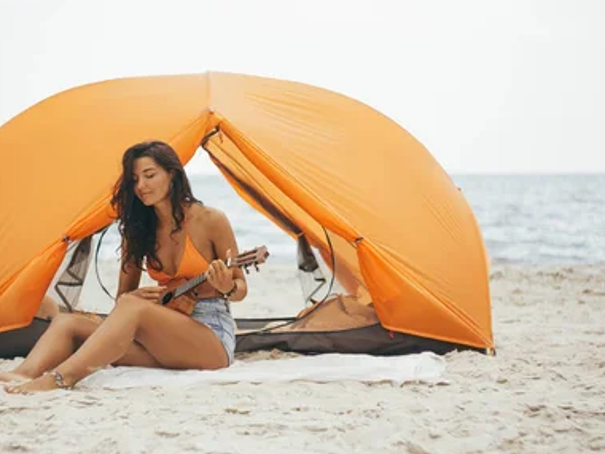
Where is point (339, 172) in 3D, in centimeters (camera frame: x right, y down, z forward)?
(22, -32, 457)

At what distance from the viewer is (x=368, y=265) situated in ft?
14.5

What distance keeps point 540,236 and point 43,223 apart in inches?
671

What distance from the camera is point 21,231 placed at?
4.23m

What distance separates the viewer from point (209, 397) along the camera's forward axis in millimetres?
3490

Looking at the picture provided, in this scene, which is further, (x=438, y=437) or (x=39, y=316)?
(x=39, y=316)

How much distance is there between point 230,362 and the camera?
13.4 feet

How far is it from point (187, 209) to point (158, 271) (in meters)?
0.37

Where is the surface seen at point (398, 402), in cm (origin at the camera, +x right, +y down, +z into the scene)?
(43, 79, 348)

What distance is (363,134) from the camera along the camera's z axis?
16.2 ft

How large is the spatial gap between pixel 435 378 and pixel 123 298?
1615mm

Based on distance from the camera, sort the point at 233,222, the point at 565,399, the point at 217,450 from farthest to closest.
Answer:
the point at 233,222 > the point at 565,399 > the point at 217,450

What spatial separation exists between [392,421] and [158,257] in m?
1.60

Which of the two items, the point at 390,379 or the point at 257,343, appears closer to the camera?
the point at 390,379

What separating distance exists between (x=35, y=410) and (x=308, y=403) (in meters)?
1.18

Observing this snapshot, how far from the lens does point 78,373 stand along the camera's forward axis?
139 inches

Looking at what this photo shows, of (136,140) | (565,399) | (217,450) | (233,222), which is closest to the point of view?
(217,450)

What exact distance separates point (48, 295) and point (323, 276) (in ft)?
6.10

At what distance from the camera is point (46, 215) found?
4.23m

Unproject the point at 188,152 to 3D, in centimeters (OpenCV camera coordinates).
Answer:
(-65, -43, 440)

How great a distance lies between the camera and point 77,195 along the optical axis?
426 cm

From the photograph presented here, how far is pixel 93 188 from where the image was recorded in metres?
4.26
